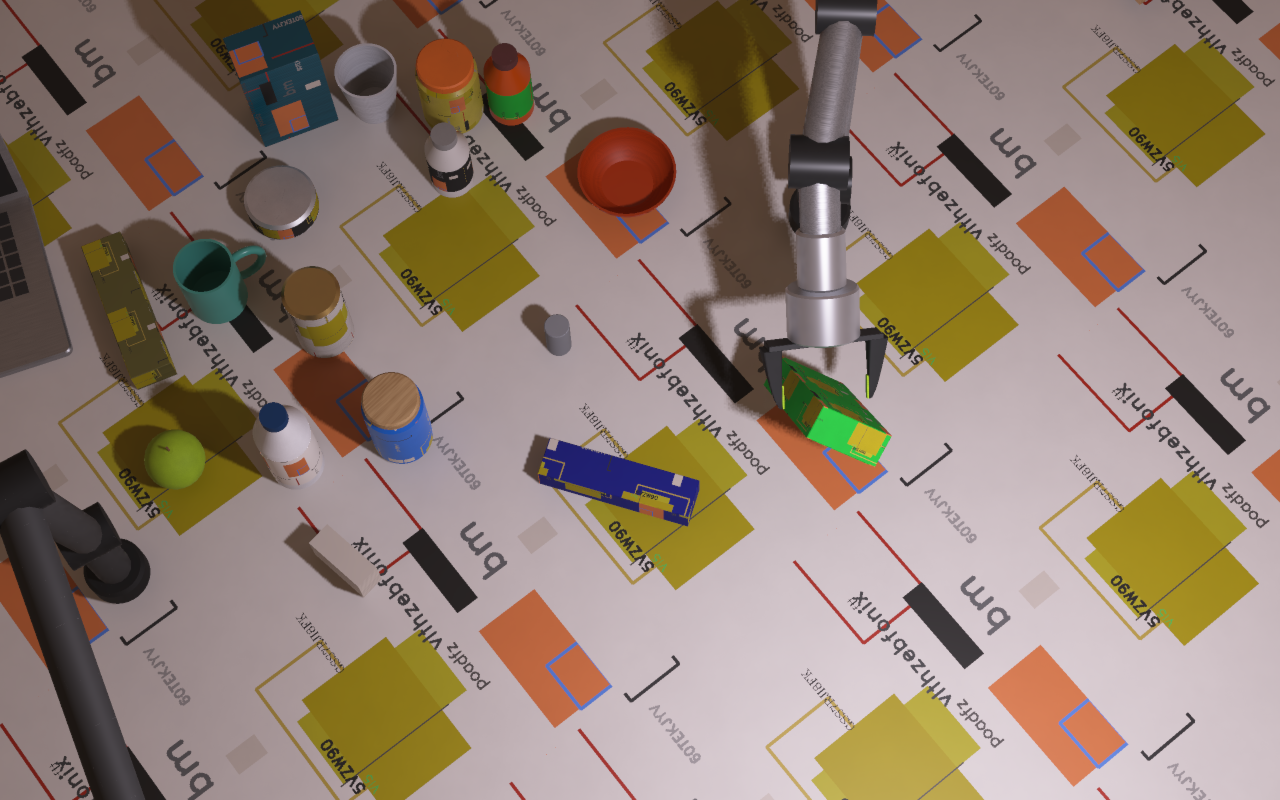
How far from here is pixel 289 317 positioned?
2367 mm

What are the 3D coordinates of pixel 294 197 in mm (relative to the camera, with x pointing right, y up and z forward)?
(-407, 239, 2487)

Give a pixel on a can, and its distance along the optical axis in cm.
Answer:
(281, 202), 248.5 cm

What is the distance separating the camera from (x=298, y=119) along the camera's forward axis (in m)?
2.522

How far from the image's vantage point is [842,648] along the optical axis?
232.6 cm

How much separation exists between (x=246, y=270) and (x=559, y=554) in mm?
502

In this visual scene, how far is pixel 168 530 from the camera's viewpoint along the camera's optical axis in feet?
7.816

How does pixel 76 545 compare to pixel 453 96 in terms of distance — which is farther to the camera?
pixel 453 96

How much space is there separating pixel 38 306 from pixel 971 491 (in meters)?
1.102

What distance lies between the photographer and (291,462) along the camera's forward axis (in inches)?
91.02

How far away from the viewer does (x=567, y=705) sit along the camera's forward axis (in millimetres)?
2307

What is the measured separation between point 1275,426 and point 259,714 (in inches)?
46.80

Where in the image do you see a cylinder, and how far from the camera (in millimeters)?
(557, 335), 2397 millimeters

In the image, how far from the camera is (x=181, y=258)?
95.03 inches

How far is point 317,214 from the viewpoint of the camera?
251.1cm

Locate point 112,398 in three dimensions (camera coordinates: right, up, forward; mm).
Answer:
(-610, 2, 2439)

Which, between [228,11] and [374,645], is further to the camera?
[228,11]

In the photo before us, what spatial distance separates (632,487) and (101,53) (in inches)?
34.38

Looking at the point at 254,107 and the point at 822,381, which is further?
the point at 254,107
